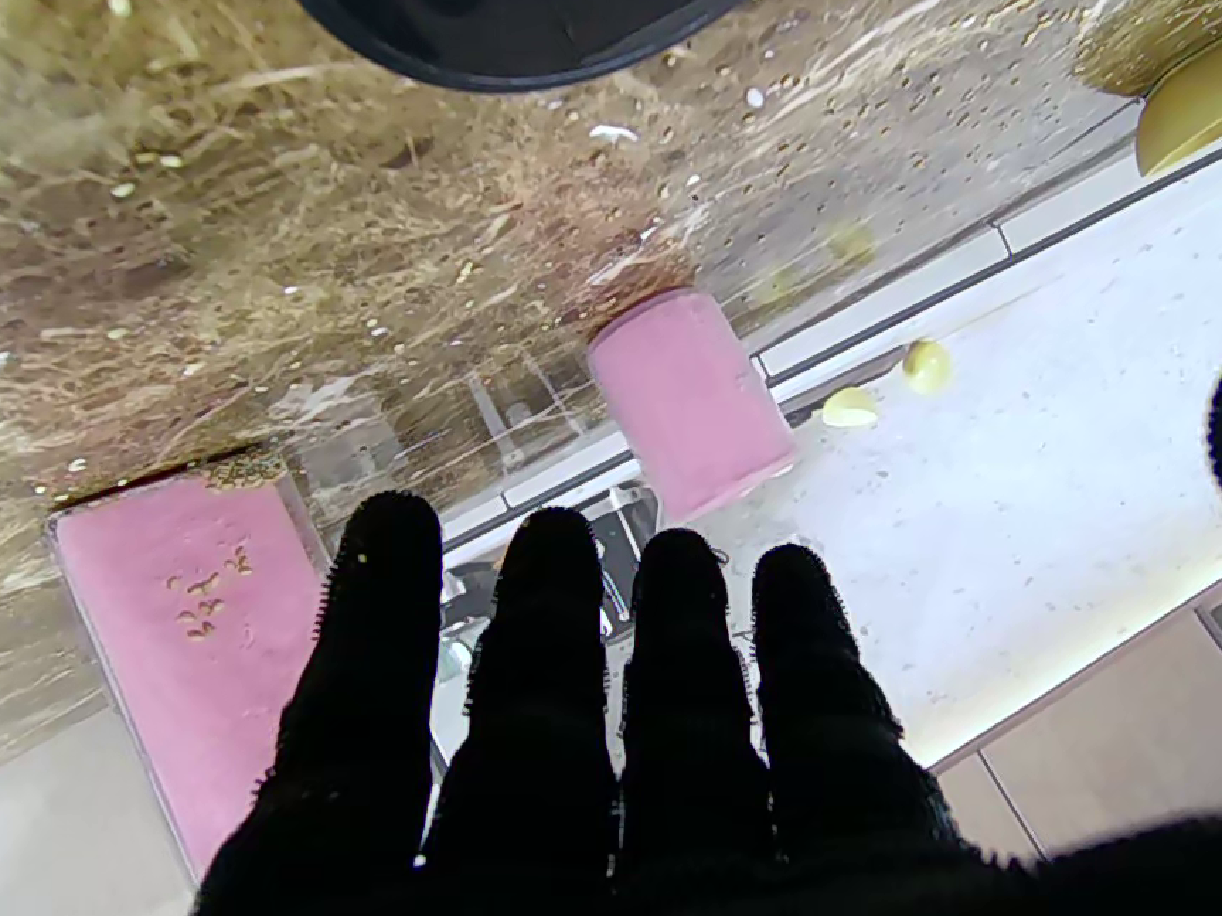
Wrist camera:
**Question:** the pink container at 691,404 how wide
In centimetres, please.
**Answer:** 5.5 centimetres

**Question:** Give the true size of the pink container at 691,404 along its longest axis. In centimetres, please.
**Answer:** 8.0 centimetres

